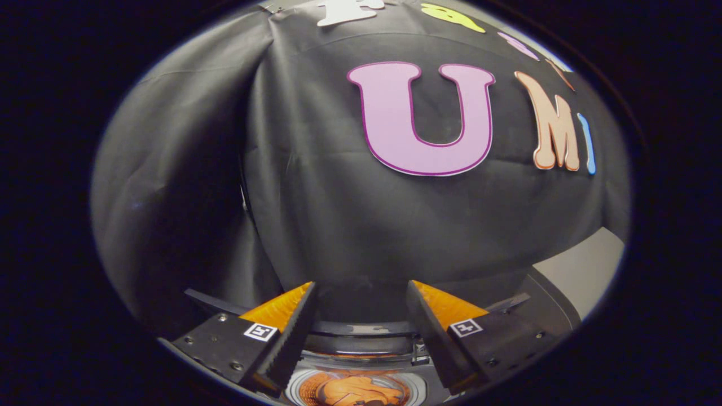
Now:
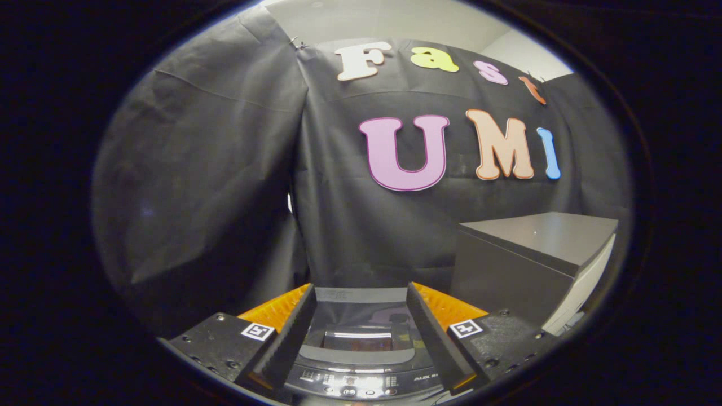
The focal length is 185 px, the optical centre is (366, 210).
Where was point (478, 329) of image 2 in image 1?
on the gripper
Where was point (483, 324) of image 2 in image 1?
on the gripper
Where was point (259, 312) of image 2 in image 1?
on the gripper
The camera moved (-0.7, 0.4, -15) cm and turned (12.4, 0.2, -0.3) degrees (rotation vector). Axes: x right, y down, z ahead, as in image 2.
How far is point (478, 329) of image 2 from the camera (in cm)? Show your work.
In image 1: it moves with the camera, so can't triangulate
Depth by eye ~ 5.8 cm
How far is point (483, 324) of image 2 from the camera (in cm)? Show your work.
In image 1: it moves with the camera, so can't triangulate
Depth by eye ~ 6.2 cm
